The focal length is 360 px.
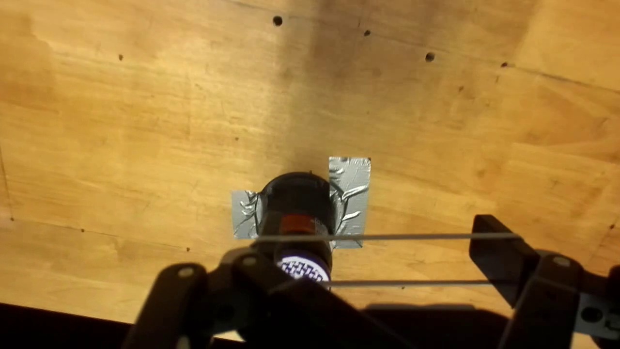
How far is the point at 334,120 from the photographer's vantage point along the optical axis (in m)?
0.39

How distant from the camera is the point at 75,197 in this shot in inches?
17.11

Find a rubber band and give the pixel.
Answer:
[416, 237]

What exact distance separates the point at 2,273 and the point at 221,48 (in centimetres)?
43.5

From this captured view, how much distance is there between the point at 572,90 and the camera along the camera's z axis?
1.227 feet

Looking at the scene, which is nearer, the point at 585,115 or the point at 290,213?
the point at 290,213

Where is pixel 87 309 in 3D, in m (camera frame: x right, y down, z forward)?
(-0.319, 0.189, 0.507)

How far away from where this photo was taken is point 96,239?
45.9 centimetres

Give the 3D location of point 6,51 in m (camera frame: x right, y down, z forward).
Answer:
(-0.316, -0.129, 0.367)

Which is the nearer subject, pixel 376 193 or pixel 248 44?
pixel 248 44

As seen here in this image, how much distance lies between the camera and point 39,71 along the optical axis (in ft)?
1.23

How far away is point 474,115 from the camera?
387 millimetres

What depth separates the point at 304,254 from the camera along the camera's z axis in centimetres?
31.1

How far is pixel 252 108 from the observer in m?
0.39

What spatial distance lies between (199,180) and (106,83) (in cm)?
14.1

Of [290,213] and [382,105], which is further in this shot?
[382,105]

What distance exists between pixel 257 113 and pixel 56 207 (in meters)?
0.28

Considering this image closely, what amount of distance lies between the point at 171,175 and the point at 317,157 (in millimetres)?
174
